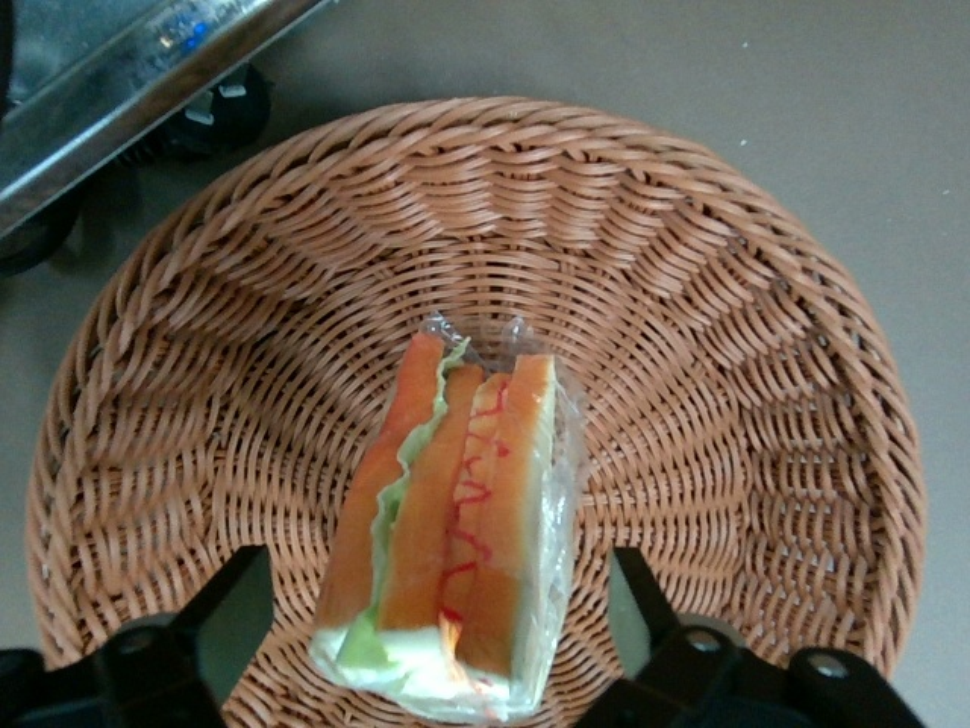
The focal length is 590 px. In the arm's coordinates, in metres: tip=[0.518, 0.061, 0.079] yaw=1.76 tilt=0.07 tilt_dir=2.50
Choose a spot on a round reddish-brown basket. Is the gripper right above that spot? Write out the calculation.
Round reddish-brown basket: at (217, 401)
Where the gripper would land: (445, 560)
Gap right in the picture ~ -0.086 m
Gap up in the picture ~ 0.036 m
Picture right, in the arm's axes = (cos(yaw), sin(yaw)) = (cos(1.76), sin(1.76)) = (-0.188, 0.982)
Picture up, in the arm's axes = (-sin(yaw), cos(yaw)) = (-0.982, -0.188)
Move = gap right * picture right + gap up * picture up = -0.086 * (-0.188, 0.982) + 0.036 * (-0.982, -0.188) = (-0.019, -0.091) m
Target = tip + move = (0.518, 0.061) + (-0.019, -0.091) = (0.499, -0.030) m
Distance to move = sqrt((-0.019)**2 + (-0.091)**2) = 0.093 m
Lined up (within 0.02 m)? 0.093 >= 0.02, so no
